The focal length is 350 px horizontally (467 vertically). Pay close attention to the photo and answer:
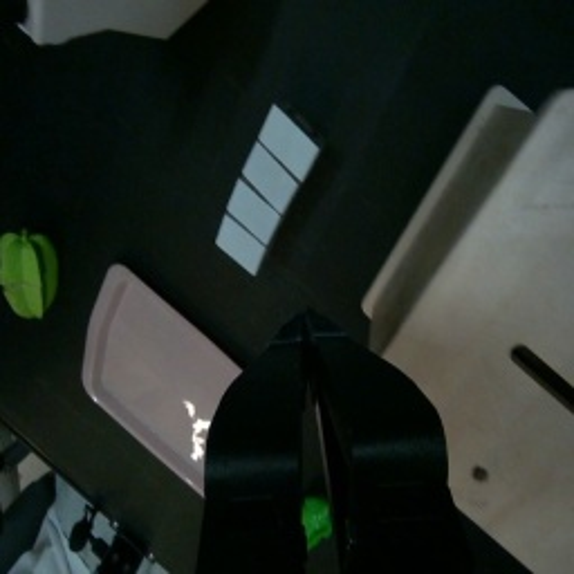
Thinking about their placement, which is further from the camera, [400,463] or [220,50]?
[220,50]

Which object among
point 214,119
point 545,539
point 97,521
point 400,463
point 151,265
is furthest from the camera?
point 97,521

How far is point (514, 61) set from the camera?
222mm

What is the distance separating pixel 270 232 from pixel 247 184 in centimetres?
3.0

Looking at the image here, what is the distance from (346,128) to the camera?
0.260 m

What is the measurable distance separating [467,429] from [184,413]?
0.292m

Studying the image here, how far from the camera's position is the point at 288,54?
0.841 feet

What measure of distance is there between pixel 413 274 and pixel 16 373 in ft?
1.617

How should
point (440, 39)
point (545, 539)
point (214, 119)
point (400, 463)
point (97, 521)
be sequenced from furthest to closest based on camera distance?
point (97, 521), point (214, 119), point (440, 39), point (545, 539), point (400, 463)

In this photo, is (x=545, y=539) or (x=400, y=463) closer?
(x=400, y=463)

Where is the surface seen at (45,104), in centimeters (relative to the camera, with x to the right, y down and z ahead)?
(-22.3, -12.5, 32.0)

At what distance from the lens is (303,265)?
0.301 m

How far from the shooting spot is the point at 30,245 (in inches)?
13.34

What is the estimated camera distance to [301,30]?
24.9cm

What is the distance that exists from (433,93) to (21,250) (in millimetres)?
379

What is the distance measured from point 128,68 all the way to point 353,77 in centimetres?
18.4

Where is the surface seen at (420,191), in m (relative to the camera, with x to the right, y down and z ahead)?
(0.097, -0.052, 0.259)

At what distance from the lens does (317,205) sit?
0.928 feet

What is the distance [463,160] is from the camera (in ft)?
0.770

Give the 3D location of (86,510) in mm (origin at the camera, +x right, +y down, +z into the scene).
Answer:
(-283, 236, 487)

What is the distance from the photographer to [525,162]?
5.64 inches

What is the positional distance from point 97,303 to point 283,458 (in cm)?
34.9
